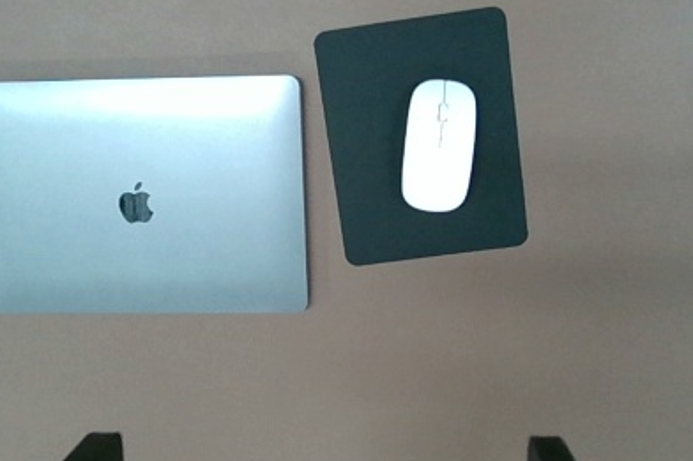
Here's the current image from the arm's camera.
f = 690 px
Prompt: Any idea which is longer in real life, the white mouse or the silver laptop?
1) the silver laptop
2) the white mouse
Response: 1

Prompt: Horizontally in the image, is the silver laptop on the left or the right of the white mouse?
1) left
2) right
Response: 1

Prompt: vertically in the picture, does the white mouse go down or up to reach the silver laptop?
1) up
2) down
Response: 2

